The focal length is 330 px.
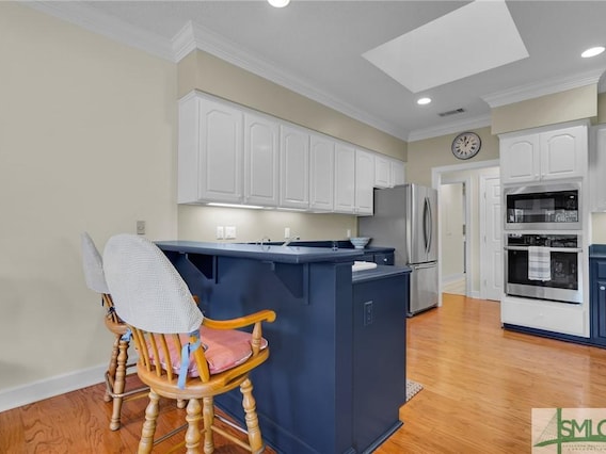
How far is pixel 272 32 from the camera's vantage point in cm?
270

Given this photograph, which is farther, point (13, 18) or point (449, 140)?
point (449, 140)

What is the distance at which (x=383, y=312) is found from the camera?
1832 millimetres

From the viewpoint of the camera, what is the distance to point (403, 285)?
6.63 ft

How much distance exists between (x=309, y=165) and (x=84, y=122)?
83.6 inches

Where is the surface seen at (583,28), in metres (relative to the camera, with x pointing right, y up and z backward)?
(2.25, 1.60, -2.66)

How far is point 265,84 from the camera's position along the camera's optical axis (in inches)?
127

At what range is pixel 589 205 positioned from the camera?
343 centimetres

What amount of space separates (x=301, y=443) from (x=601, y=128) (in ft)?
14.3

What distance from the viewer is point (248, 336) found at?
1.57 metres

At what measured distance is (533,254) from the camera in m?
3.67

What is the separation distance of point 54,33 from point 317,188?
2604 mm

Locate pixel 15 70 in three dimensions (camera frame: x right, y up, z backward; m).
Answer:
(-1.91, 1.04, -2.17)

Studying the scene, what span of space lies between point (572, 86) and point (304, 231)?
325cm

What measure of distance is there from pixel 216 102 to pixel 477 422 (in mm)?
3004

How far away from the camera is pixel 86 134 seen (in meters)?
2.44

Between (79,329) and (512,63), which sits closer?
(79,329)

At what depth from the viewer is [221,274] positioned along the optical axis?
2114mm

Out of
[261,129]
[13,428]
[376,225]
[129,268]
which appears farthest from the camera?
[376,225]

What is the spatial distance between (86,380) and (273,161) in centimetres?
239

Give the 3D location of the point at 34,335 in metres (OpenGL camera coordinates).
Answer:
(-1.83, -0.74, -2.22)

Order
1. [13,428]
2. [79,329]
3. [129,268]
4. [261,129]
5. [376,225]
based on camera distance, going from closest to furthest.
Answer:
[129,268]
[13,428]
[79,329]
[261,129]
[376,225]

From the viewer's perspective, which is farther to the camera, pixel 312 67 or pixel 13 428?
pixel 312 67
